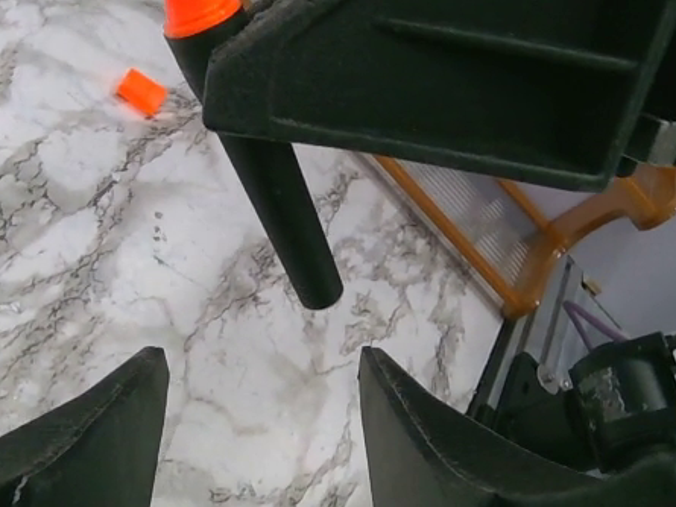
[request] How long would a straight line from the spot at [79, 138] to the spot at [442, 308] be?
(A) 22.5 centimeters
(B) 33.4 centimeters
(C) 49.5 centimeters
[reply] B
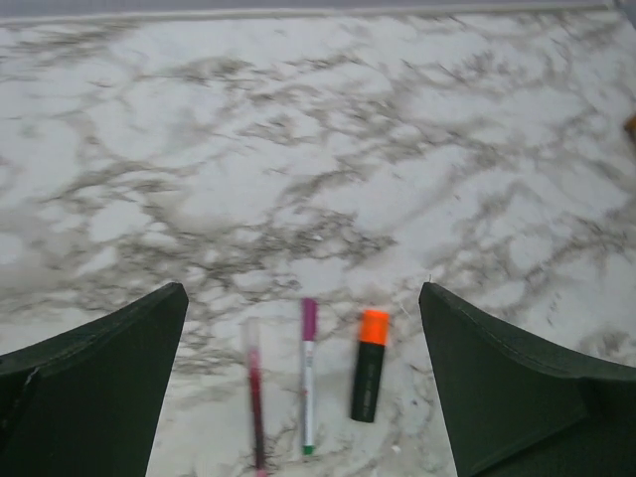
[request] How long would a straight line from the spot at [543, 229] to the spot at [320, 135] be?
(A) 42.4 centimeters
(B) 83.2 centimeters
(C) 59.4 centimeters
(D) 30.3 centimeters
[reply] D
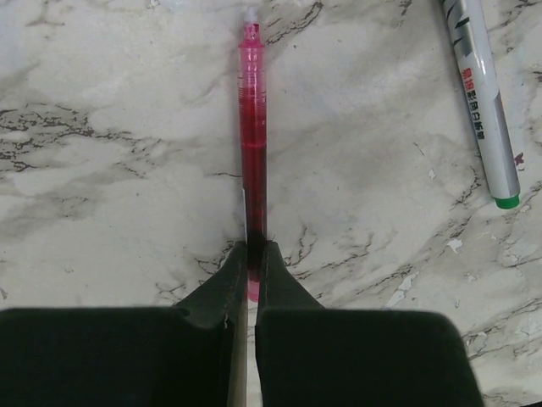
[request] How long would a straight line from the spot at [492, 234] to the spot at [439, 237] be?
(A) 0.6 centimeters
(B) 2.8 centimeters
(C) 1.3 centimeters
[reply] B
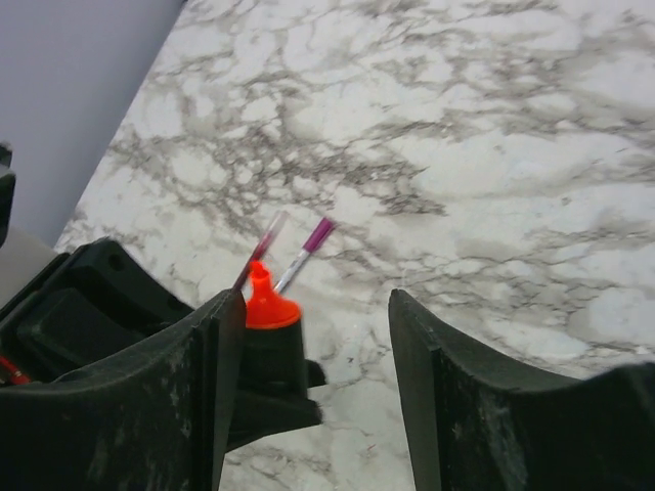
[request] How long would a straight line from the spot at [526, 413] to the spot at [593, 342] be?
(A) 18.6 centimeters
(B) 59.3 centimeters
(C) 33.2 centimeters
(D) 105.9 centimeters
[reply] C
